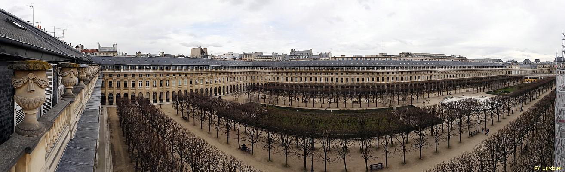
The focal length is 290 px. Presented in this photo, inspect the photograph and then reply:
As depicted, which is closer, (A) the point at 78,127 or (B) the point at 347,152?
(A) the point at 78,127

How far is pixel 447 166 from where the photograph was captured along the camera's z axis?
19625mm

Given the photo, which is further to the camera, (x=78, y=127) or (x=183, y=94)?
(x=183, y=94)

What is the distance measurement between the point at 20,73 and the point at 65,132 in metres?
4.14

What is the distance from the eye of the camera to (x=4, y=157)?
163 inches

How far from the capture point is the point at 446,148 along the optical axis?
2898cm

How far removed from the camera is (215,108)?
3800cm

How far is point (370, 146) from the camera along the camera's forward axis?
2858 cm

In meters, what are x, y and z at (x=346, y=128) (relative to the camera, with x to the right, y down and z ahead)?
(7.14, 4.70, 31.72)

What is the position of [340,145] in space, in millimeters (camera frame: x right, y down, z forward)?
(5629, 5754, 27797)

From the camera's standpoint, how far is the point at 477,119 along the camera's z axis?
3962cm

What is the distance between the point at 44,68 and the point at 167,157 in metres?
16.7

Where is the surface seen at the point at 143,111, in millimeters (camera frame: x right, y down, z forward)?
(-17539, 3236, 36125)

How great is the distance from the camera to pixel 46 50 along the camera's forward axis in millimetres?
6805

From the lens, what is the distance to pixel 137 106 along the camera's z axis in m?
41.7

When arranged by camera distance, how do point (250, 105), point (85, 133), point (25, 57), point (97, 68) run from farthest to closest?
point (250, 105)
point (97, 68)
point (85, 133)
point (25, 57)

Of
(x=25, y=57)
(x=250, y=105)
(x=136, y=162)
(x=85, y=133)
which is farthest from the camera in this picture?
(x=250, y=105)

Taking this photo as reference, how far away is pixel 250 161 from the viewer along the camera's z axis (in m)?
25.5

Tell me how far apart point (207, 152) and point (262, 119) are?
1169 centimetres

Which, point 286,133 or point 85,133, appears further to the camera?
point 286,133

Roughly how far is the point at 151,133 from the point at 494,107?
45706mm

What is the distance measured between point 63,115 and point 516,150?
116 feet

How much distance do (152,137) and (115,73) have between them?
3789cm
